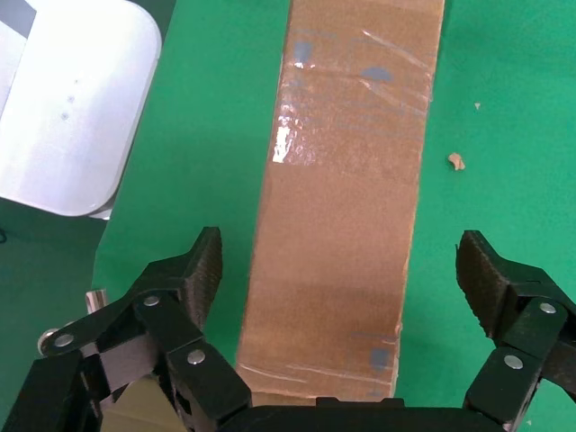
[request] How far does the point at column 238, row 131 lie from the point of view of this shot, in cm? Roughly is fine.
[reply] Approx. 42 cm
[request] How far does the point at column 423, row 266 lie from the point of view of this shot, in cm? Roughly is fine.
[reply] Approx. 41 cm
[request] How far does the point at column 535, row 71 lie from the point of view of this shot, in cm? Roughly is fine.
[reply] Approx. 42 cm
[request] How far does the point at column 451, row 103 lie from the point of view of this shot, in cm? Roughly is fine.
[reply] Approx. 43 cm
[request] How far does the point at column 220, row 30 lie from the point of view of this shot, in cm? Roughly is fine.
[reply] Approx. 44 cm
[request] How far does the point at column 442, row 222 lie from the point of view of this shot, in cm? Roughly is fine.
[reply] Approx. 42 cm
